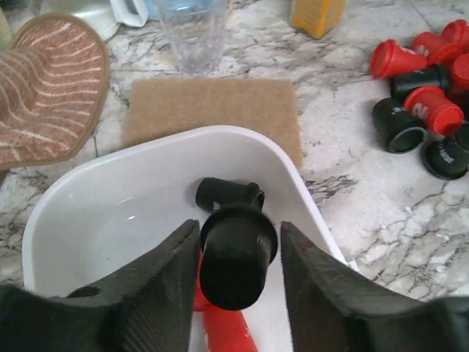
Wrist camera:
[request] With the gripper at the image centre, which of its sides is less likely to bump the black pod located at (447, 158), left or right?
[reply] left
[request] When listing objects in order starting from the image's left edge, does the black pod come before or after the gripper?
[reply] after
